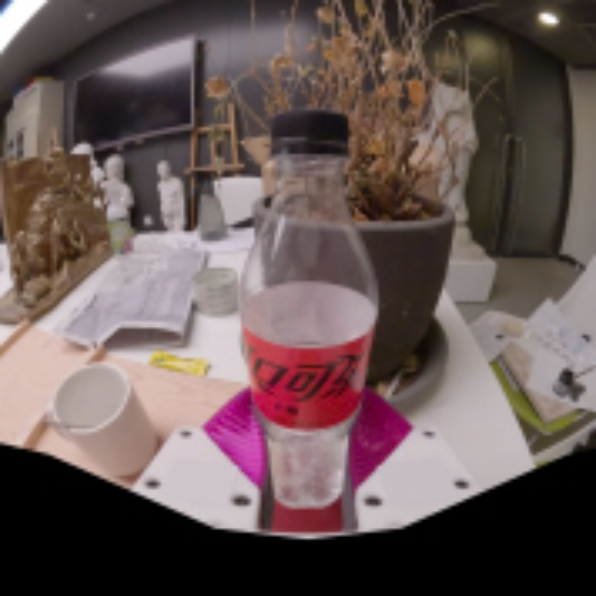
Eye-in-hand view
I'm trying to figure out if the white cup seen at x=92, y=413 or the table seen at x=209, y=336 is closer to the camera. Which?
white cup
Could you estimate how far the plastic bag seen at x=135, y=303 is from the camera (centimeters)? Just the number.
49.7
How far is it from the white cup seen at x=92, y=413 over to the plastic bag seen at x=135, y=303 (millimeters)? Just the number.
303
